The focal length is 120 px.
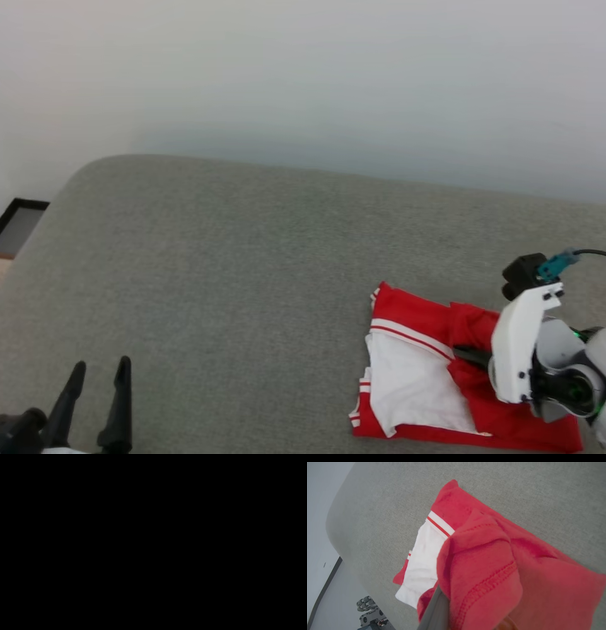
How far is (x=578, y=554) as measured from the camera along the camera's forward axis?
119mm

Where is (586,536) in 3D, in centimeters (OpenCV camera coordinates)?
(14.0, -2.0, 11.9)

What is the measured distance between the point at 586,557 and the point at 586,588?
3.2 centimetres

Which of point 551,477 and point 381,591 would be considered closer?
point 551,477

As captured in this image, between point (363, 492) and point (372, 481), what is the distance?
4.2 cm

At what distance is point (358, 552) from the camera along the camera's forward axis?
27.5 cm

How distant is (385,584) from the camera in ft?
0.735

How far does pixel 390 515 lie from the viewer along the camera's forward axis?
240 mm

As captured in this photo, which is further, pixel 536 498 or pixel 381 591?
pixel 381 591

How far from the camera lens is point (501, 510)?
0.157 metres

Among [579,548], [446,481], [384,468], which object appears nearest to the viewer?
[579,548]

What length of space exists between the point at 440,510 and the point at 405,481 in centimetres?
15.1

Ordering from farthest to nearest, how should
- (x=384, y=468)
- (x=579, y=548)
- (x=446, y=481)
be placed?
(x=384, y=468) > (x=446, y=481) > (x=579, y=548)

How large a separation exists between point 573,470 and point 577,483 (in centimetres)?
2.0

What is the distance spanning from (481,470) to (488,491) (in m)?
0.044

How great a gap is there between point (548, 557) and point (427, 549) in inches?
5.96

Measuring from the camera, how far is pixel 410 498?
227 millimetres

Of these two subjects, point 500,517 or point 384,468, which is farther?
point 384,468

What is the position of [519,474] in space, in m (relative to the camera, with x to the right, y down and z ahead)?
(0.089, -0.114, 0.160)

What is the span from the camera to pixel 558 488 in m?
0.139

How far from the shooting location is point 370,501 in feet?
0.925

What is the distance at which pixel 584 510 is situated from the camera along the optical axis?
0.125 meters

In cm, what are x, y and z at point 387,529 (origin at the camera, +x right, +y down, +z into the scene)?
(-14.2, -5.3, 23.7)
